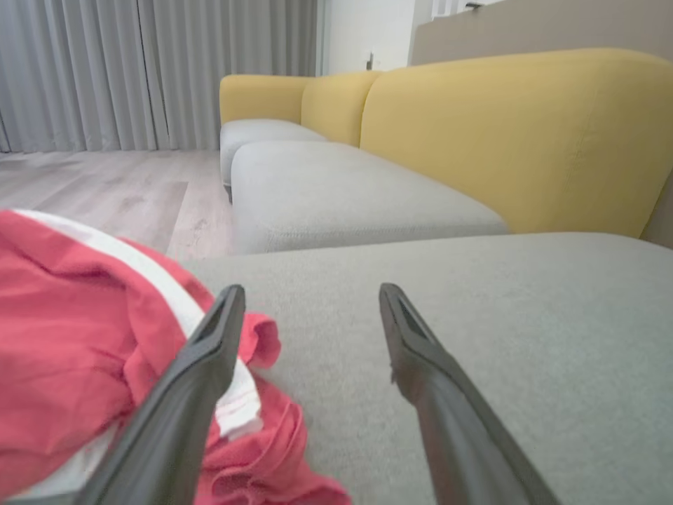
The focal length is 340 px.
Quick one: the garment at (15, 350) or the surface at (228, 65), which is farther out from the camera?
The surface at (228, 65) is further away.
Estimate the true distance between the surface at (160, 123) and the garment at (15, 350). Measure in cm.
The distance is about 355.3cm.
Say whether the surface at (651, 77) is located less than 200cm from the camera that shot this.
yes
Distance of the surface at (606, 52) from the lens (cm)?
I'd say 68.3cm.
